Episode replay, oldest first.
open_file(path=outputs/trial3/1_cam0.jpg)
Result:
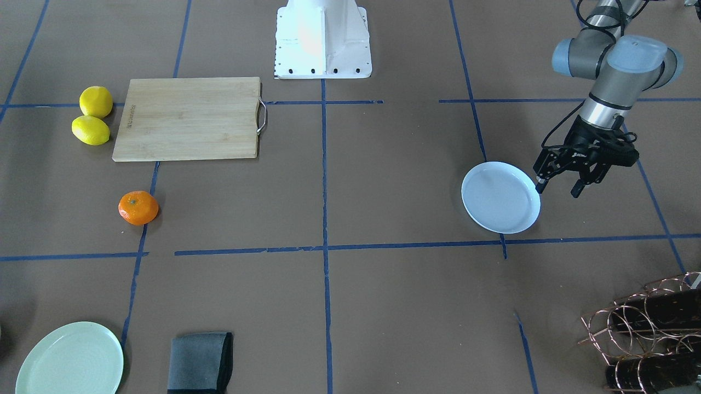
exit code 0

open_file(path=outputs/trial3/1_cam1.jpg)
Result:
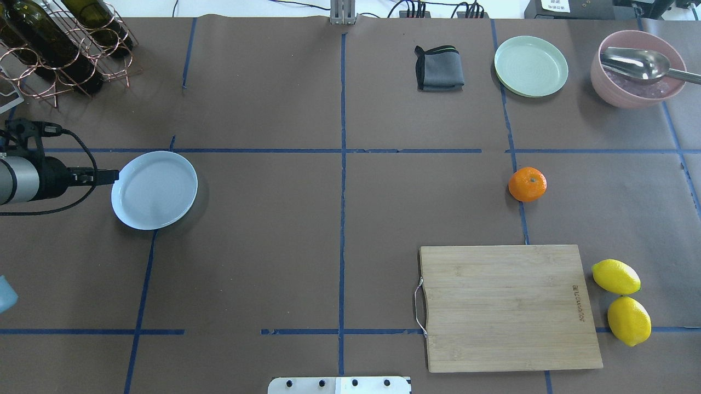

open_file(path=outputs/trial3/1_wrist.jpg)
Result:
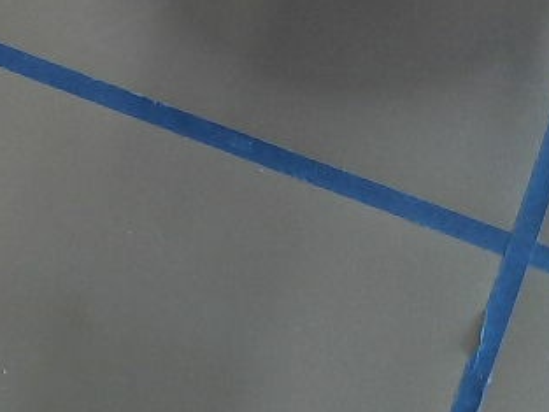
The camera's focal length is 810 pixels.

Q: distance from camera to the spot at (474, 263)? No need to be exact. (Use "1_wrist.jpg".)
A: ~14 inches
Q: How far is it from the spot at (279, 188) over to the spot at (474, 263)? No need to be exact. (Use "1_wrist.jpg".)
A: ~3 inches
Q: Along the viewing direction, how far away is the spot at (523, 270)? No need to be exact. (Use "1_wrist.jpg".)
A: ~14 inches
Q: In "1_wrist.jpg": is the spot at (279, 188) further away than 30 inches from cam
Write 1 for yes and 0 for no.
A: 0
